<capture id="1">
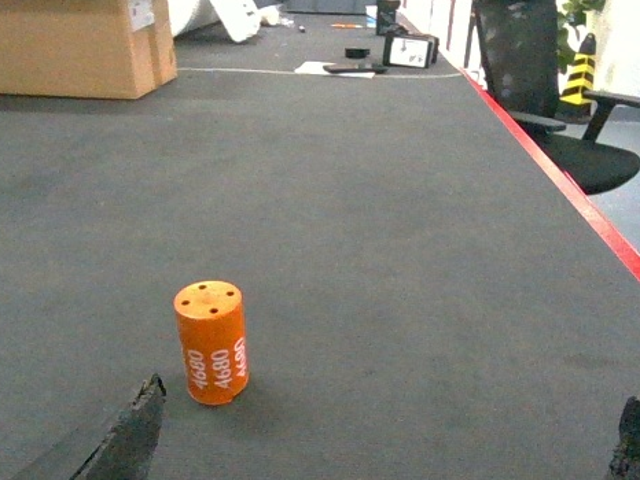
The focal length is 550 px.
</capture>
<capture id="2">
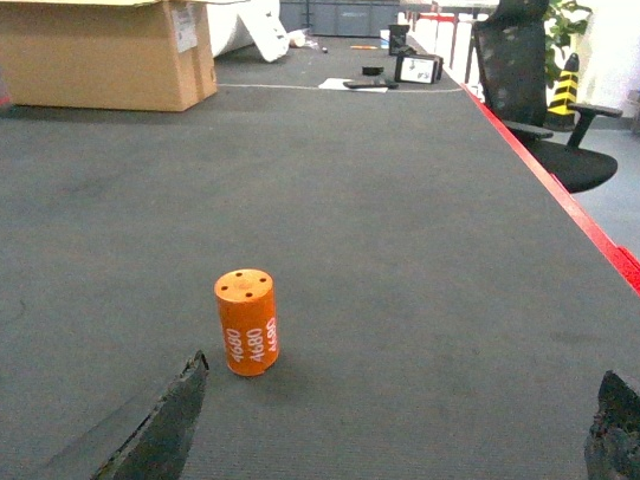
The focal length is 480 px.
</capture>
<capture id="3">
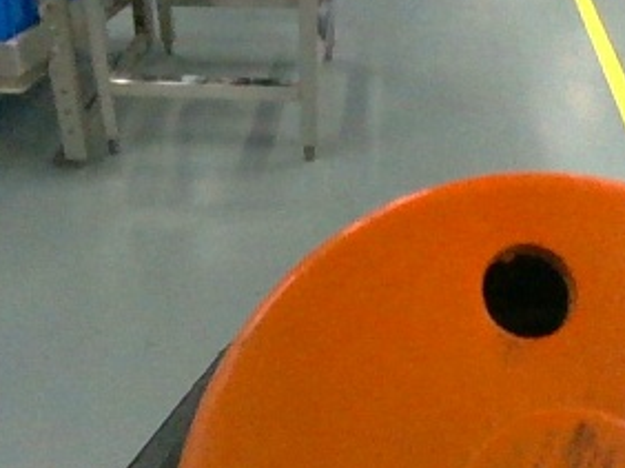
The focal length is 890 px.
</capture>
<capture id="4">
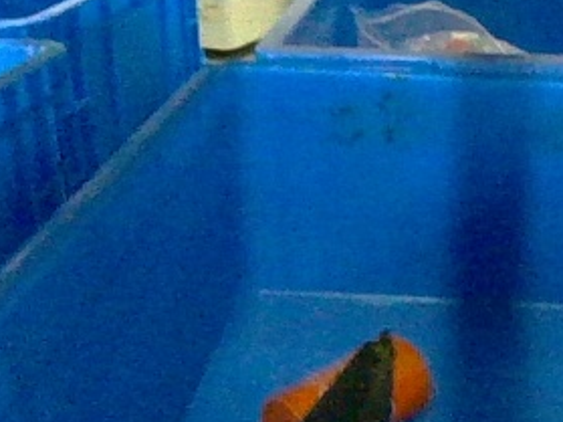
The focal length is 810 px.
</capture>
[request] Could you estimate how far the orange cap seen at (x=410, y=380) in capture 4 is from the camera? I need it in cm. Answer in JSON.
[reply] {"result_cm": 42.5}
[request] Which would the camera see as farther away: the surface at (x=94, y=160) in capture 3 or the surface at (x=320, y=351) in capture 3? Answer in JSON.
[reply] {"result": "surface at (x=94, y=160) in capture 3"}
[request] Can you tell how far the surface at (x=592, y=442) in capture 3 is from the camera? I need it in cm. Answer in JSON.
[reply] {"result_cm": 7.3}
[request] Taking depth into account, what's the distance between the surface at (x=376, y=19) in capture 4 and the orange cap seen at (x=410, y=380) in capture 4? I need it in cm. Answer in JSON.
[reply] {"result_cm": 40.8}
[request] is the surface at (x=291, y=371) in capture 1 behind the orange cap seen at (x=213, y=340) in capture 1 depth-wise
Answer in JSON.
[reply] {"result": true}
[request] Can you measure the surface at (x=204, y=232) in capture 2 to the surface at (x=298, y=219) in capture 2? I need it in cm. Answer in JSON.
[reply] {"result_cm": 12.9}
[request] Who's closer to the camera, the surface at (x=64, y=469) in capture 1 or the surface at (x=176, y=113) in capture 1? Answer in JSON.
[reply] {"result": "surface at (x=64, y=469) in capture 1"}
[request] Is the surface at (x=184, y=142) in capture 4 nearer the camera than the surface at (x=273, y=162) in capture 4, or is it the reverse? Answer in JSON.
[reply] {"result": "surface at (x=184, y=142) in capture 4"}
